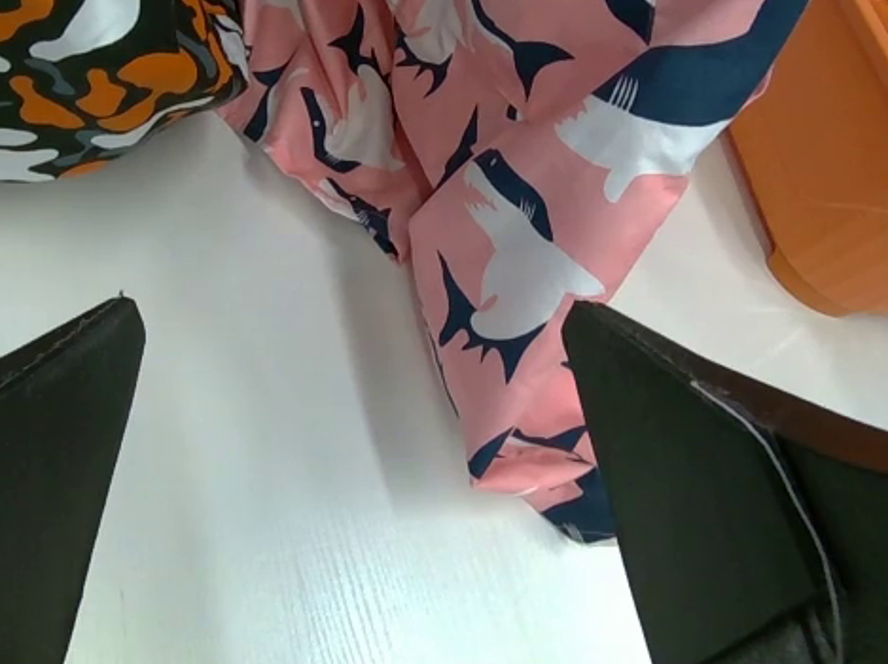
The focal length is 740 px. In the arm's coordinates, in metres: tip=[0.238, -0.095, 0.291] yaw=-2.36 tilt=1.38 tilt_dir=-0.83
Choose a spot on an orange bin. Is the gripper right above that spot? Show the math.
Orange bin: at (852, 144)
Going straight down, the gripper lands at: (246, 516)
Offset right in the image ≈ 0.353 m
Offset up in the image ≈ 0.218 m
Image right, in the arm's axes = (cos(yaw), sin(yaw)) = (cos(-2.36), sin(-2.36)) = (-0.710, -0.704)
Image up, in the arm's axes = (-sin(yaw), cos(yaw)) = (0.704, -0.710)
Move = offset right × image right + offset up × image up = 0.353 × (-0.710, -0.704) + 0.218 × (0.704, -0.710) = (-0.097, -0.403) m
Target = tip + move = (0.238, -0.095) + (-0.097, -0.403) = (0.141, -0.498) m
Length of the move = √((-0.097)² + (-0.403)²) = 0.415 m
Lined up (within 0.02 m)? 0.415 ≥ 0.02, so no
